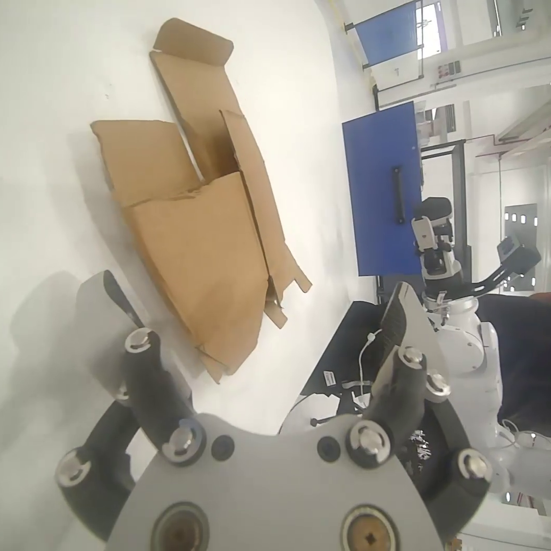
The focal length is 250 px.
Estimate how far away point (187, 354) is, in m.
0.157
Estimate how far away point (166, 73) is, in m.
0.150
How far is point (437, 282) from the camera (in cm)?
38.2
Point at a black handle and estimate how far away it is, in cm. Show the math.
Pixel: (399, 207)
Edges: (396, 166), (400, 223)
Apparent span = √((400 − 396)² + (223 − 166)²) = 57 px
Physical span ≈ 13.2 cm
Depth = focal length × physical span ÷ apparent span = 250 × 13.2 ÷ 57 = 57.9 cm
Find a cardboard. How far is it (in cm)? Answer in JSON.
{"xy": [209, 236], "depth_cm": 14.5}
